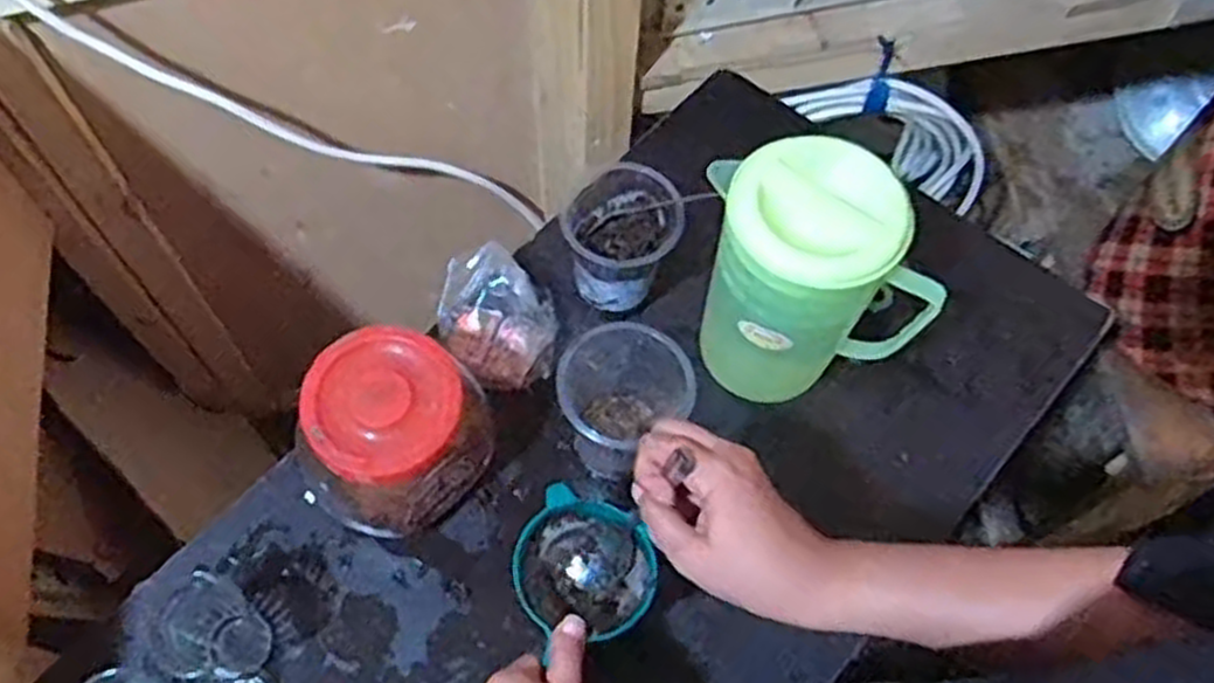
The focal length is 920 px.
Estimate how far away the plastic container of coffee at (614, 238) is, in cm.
70.5
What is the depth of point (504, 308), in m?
0.711
